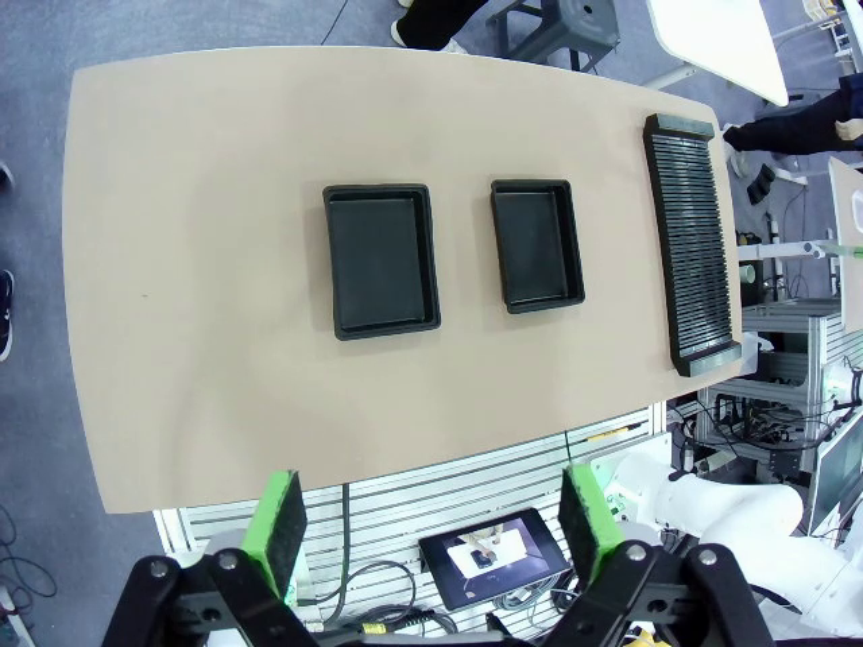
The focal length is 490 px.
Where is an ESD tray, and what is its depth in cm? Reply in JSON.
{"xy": [380, 256], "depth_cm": 62.6}
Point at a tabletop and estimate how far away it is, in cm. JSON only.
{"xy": [204, 270], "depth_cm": 54.7}
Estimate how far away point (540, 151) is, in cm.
70.6
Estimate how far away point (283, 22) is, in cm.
133.7
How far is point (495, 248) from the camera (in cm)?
68.6
